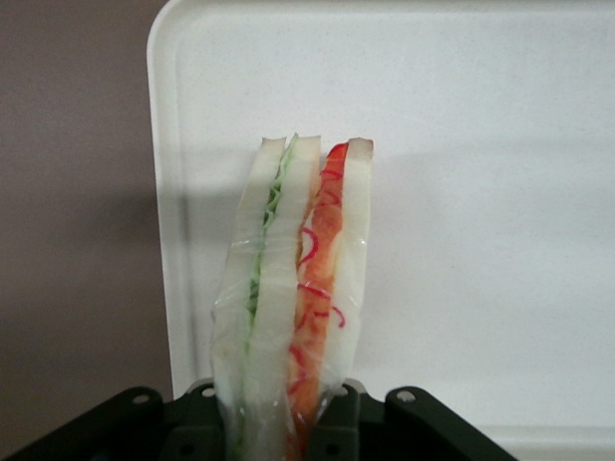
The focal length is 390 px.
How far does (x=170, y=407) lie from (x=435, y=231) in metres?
0.163

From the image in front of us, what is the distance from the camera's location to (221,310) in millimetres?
123

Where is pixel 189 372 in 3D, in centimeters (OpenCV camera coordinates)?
(-7.2, 8.7, 23.5)

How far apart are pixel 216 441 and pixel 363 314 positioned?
0.147 meters

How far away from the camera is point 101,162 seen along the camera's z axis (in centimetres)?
21.9

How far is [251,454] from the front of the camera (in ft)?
0.325

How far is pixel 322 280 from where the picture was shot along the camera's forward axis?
0.123 m

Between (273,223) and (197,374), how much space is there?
143mm

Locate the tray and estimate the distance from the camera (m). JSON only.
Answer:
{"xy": [489, 190], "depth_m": 0.213}

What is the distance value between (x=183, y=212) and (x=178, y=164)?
0.087 feet

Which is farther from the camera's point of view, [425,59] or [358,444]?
[425,59]

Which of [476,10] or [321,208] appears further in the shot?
[476,10]

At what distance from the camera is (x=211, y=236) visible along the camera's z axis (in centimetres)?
22.1

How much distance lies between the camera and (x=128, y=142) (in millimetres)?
217

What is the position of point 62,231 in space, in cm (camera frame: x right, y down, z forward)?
(-14.3, 0.1, 22.7)

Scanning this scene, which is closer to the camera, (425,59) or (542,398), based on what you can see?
(425,59)

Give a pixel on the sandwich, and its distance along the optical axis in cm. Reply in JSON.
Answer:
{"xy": [291, 281], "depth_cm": 12.4}

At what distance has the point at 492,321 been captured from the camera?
22.6 centimetres

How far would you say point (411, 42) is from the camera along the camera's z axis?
0.201 m
